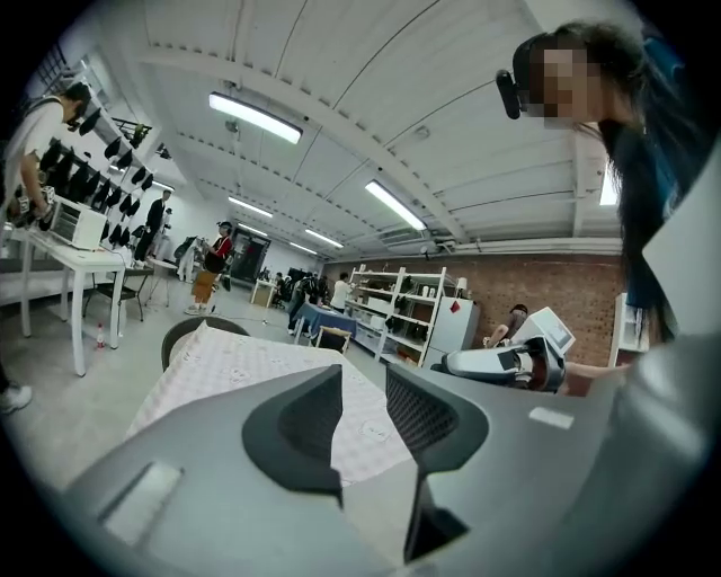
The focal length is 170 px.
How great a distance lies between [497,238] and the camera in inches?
105.44

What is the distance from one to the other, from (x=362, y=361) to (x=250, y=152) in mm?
4226

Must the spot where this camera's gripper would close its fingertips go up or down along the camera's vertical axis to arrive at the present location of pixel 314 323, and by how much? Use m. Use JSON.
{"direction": "down", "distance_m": 0.439}

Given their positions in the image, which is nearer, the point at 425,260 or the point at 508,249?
the point at 508,249

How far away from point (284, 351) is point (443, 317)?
2417 mm

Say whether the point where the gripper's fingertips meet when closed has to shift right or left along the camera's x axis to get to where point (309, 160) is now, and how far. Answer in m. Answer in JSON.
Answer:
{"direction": "left", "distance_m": 0.837}

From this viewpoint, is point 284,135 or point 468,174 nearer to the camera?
point 284,135

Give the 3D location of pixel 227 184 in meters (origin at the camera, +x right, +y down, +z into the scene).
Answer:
(-3.417, -2.537, 3.235)

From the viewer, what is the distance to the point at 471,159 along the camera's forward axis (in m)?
1.467

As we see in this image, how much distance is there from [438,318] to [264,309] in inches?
172.96

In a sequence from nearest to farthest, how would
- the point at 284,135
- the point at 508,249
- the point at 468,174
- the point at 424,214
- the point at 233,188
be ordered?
the point at 284,135 < the point at 468,174 < the point at 508,249 < the point at 424,214 < the point at 233,188

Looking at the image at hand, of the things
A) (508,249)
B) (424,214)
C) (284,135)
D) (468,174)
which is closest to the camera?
(284,135)

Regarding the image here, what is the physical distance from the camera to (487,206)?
207.4 cm

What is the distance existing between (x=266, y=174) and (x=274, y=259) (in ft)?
9.302

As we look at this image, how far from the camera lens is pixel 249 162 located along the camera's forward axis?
240.6 centimetres

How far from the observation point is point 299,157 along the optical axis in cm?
217.7

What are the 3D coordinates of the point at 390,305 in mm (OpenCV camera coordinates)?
(556, 427, 3421)

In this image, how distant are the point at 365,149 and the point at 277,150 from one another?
1516mm

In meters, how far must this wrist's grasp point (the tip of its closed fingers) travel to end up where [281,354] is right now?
0.713

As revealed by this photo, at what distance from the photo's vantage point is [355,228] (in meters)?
4.309

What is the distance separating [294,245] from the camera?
17.943 feet

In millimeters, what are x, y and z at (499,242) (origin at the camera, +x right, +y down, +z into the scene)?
(2163, -669, 2239)

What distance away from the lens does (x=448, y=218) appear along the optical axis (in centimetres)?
259.2

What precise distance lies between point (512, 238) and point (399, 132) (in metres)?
2.655

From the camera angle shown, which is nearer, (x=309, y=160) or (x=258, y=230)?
(x=309, y=160)

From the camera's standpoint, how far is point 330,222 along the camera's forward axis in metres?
4.330

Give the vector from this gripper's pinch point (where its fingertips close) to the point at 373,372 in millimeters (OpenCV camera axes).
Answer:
(163, 1380, 2494)
